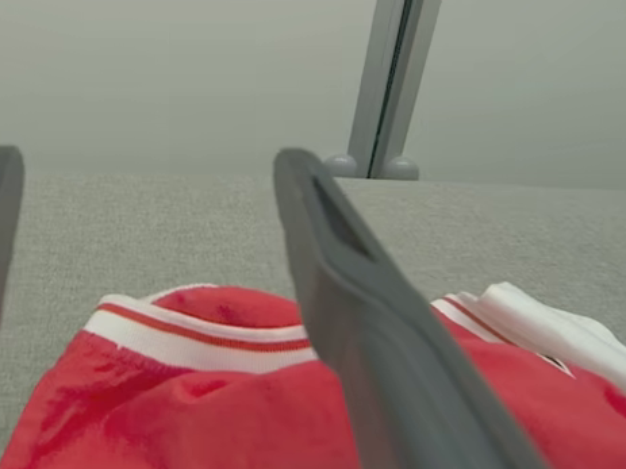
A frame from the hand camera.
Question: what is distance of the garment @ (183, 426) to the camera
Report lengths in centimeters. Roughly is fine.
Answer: 23cm

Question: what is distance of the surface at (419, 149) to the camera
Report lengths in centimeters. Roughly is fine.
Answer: 79cm

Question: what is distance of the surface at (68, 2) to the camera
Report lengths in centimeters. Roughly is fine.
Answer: 61cm

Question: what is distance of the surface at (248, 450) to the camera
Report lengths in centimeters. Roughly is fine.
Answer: 23cm

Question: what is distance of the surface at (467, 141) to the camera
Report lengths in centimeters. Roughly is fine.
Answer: 80cm

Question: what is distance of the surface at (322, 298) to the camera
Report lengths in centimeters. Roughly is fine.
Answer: 8cm

